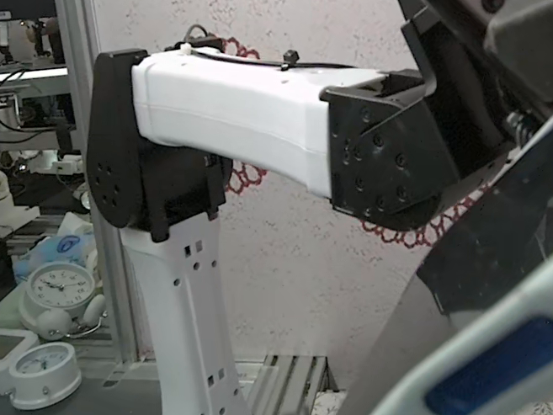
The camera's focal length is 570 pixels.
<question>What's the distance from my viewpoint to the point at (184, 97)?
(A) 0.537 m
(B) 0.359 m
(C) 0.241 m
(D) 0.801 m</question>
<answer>(B) 0.359 m</answer>
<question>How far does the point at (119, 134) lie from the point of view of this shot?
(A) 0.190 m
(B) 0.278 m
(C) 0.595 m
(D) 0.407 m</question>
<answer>(D) 0.407 m</answer>
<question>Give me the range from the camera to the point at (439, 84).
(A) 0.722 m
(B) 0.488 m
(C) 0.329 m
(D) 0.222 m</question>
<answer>(D) 0.222 m</answer>
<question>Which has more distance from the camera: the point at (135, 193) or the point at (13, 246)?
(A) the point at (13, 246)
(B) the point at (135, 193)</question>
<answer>(A) the point at (13, 246)</answer>
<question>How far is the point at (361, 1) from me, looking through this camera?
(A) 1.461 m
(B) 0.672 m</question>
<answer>(B) 0.672 m</answer>
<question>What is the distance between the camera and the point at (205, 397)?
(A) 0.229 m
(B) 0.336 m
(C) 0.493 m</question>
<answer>(C) 0.493 m</answer>
